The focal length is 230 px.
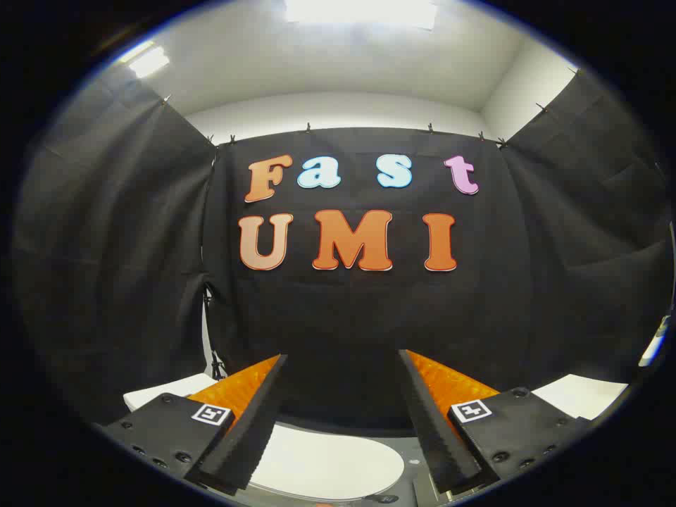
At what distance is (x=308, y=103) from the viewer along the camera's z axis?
1677mm

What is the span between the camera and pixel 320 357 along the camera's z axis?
105.7 cm

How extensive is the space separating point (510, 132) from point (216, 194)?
2.584 m

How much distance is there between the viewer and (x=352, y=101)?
1.669 m

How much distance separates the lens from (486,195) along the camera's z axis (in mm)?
1086

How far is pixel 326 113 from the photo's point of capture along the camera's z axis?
162.8cm

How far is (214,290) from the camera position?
1.249 m

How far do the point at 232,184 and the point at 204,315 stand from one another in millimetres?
963

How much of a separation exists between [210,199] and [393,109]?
1.723 metres

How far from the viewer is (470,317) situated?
97.8 centimetres

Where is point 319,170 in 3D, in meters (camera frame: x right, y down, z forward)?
(-0.110, -0.552, 1.251)

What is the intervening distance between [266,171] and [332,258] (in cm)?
76.5

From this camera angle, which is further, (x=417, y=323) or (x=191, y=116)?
(x=191, y=116)

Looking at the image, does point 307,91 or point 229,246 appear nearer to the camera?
point 229,246

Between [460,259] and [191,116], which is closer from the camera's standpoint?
[460,259]

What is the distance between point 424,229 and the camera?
3.584ft

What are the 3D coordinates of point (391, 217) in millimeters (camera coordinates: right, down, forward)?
(265, -210, 1124)
